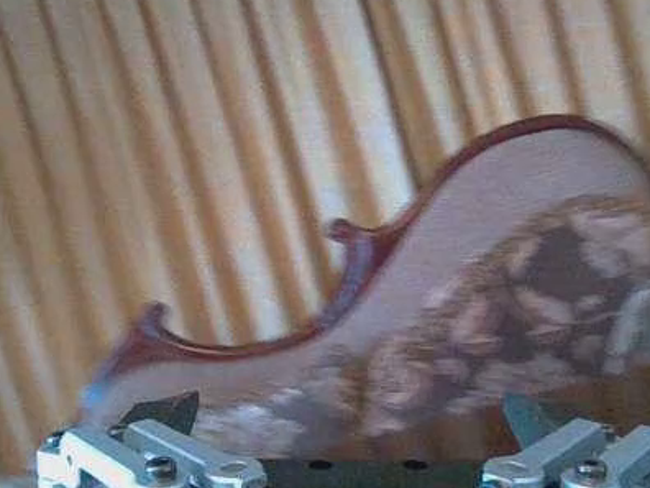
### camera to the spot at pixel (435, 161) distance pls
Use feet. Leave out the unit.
7.2

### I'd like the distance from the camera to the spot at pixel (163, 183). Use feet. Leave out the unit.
7.5

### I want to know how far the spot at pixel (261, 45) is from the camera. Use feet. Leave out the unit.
7.3

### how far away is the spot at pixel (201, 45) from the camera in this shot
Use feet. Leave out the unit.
7.3

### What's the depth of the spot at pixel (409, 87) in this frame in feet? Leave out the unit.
7.3

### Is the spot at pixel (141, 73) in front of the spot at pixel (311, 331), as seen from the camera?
no

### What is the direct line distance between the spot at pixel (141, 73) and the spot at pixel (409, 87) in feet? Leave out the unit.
3.1

